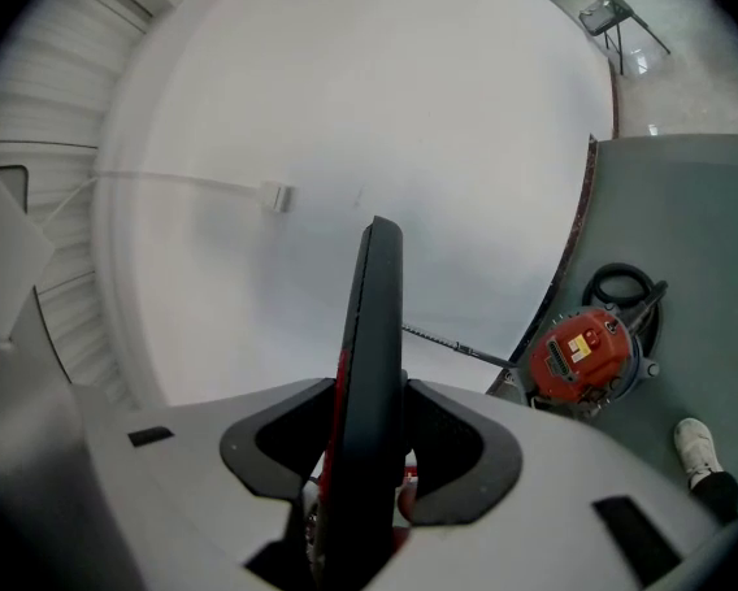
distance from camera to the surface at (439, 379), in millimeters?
906 mm

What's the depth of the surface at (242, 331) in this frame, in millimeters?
755 mm

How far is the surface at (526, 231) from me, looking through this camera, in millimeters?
636 mm

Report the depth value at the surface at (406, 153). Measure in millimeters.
530 mm

